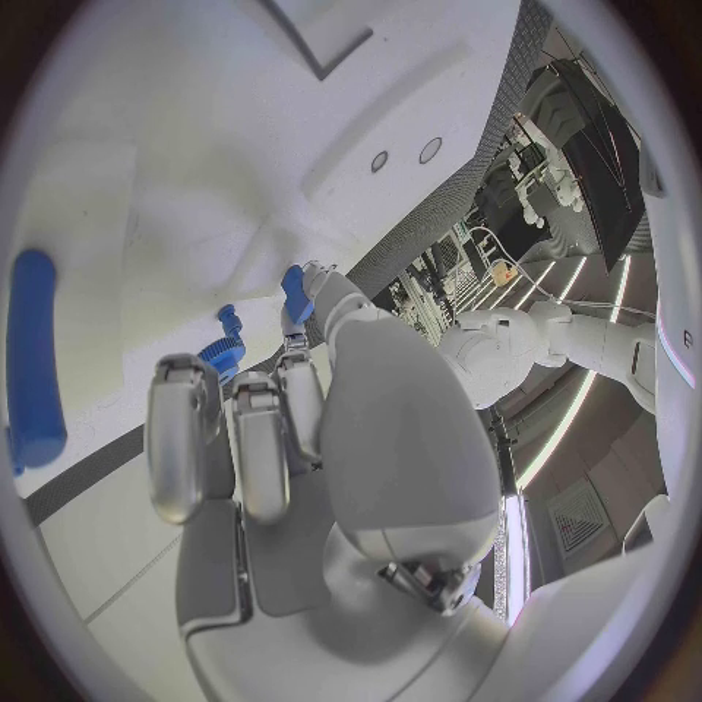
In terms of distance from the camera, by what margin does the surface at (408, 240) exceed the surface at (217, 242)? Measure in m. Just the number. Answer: 0.256
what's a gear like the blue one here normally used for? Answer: it's normally used to pass turning motion from one part of a machine to another.
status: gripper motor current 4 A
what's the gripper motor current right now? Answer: the gripper motor current is 4 A.
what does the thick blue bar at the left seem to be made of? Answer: probably plastic
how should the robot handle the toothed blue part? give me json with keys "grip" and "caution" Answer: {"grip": "hold it gently by its sides with the fingertips", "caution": "don't squeeze hard or knock the teeth"}
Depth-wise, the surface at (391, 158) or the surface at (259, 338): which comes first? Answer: surface at (391, 158)
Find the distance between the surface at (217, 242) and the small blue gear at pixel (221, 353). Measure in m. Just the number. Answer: 0.098
